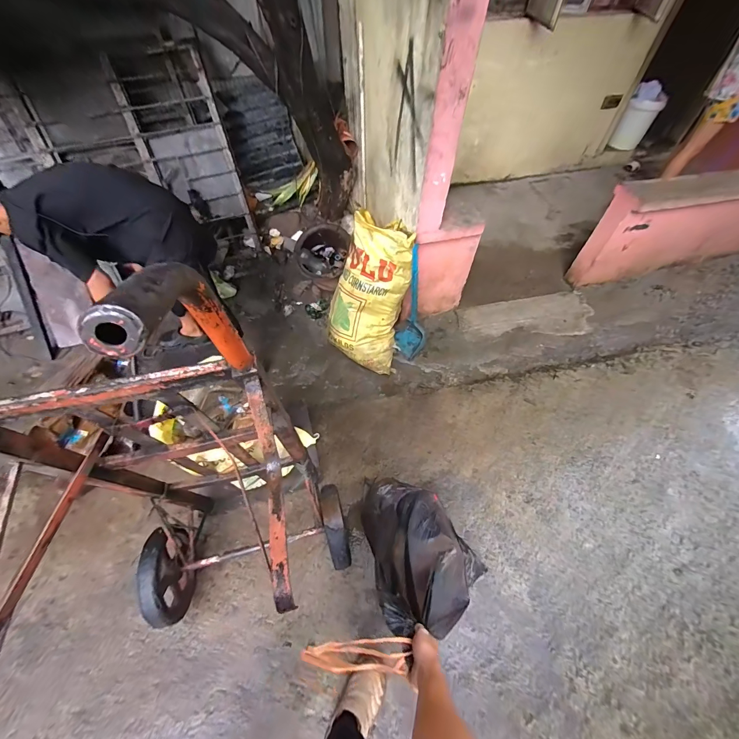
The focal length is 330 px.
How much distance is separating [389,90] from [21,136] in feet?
6.506

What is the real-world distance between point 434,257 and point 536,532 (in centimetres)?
128.5

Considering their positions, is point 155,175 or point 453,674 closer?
point 453,674

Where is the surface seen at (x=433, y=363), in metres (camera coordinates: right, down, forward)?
(0.376, -0.033, 1.971)

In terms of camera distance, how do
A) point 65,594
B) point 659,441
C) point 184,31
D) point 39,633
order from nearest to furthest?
1. point 39,633
2. point 65,594
3. point 659,441
4. point 184,31

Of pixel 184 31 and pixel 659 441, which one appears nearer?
pixel 659 441

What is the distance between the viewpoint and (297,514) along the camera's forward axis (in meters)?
1.379

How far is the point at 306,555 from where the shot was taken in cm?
126.3

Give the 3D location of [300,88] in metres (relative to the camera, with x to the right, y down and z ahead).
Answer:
(-0.320, -1.303, 1.550)

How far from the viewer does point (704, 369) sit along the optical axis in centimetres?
188.7

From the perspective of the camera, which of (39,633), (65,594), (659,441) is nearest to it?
(39,633)

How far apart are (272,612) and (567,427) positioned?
148.4 cm

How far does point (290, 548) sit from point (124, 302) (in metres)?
1.306

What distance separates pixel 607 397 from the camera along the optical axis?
173.5 centimetres

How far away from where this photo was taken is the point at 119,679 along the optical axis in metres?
1.075

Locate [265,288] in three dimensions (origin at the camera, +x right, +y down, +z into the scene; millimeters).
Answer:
(-719, -558, 2312)

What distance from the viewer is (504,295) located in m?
2.225

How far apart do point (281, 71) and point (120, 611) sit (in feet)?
7.578

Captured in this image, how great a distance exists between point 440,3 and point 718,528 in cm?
211.6

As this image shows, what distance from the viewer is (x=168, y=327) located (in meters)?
1.919

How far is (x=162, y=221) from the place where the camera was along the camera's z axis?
4.148ft

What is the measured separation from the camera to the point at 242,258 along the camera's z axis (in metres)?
2.319

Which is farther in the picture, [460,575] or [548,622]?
[548,622]
